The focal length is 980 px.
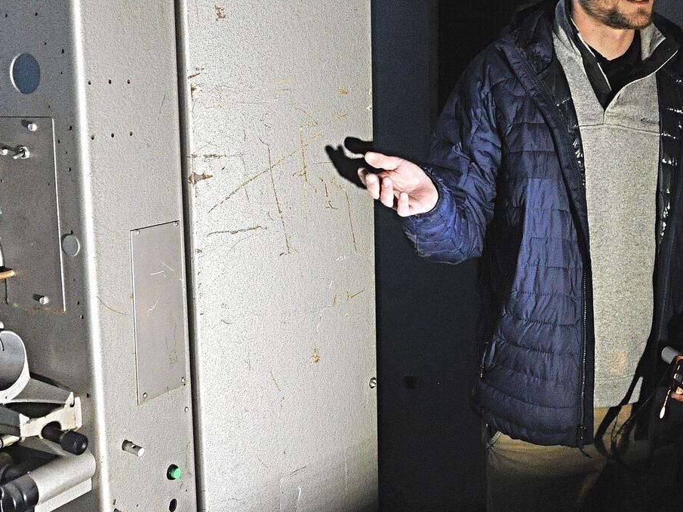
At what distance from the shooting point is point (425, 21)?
2660mm

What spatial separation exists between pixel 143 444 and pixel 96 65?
1.96ft

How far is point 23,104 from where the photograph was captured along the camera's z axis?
1.40 meters

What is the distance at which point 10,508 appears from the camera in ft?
4.39

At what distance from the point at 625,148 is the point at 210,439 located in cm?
93

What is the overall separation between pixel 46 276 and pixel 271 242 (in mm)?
434

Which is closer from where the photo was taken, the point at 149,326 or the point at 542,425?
the point at 149,326

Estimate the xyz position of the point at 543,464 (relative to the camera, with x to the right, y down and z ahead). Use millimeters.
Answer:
(383, 396, 1883)

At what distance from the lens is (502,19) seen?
2.81m

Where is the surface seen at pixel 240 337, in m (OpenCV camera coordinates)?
(-0.18, 0.14, 1.70)

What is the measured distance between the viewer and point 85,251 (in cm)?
139

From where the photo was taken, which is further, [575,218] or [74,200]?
[575,218]

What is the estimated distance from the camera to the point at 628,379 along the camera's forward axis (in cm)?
192

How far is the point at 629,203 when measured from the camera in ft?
6.12

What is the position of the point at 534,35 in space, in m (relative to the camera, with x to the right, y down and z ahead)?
(0.37, -0.42, 1.88)

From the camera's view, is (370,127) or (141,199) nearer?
(141,199)

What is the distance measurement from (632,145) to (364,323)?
61 centimetres

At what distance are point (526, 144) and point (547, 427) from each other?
523 millimetres

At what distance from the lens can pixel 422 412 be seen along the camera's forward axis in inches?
112

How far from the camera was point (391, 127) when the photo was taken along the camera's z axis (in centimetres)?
265

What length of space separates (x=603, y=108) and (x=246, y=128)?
680 millimetres
